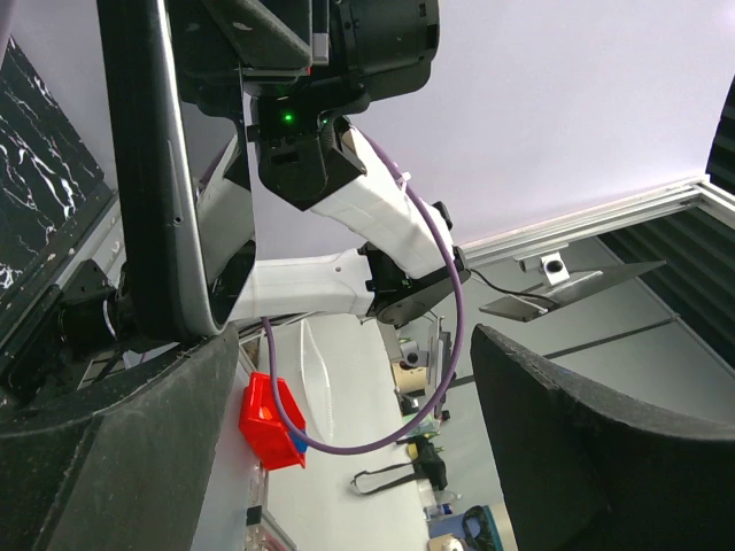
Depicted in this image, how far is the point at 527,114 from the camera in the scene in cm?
67.6

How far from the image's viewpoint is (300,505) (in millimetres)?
2294

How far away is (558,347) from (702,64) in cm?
252.9

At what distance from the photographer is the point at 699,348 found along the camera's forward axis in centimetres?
268.9

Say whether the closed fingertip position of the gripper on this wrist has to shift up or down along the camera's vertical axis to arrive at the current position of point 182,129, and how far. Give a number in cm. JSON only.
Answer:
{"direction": "up", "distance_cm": 5.1}

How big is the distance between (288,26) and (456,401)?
2814 mm

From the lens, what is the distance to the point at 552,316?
3.127 meters

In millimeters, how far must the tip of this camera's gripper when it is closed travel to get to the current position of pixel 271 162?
168

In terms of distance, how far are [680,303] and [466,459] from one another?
169.2cm

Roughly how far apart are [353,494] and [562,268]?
1.896 meters

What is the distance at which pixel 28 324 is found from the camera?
16.97 inches

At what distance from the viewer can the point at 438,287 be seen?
0.472 meters

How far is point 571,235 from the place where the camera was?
80.1cm

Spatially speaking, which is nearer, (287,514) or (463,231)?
(463,231)

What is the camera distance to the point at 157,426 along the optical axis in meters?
0.091

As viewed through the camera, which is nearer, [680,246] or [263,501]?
[263,501]

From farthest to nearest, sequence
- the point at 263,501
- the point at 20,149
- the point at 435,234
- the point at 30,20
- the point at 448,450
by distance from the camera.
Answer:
the point at 448,450 > the point at 263,501 > the point at 30,20 > the point at 20,149 > the point at 435,234

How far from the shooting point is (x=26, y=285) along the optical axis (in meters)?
0.444

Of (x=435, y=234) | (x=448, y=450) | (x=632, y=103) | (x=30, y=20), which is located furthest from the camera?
(x=448, y=450)

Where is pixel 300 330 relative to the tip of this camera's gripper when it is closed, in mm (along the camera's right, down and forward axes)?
(-165, 126, 1131)

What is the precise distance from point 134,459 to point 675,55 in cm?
82.9

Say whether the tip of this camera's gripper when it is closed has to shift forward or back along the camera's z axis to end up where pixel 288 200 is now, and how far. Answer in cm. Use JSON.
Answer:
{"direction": "forward", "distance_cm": 15.7}

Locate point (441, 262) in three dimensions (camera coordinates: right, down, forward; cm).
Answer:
(8.3, -1.7, 45.6)

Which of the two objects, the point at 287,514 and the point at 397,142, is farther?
the point at 287,514

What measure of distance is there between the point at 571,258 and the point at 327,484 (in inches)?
95.58

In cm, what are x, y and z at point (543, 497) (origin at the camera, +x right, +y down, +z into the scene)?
(3.9, 4.6, 9.3)

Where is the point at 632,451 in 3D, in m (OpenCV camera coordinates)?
(0.039, 0.025, 0.064)
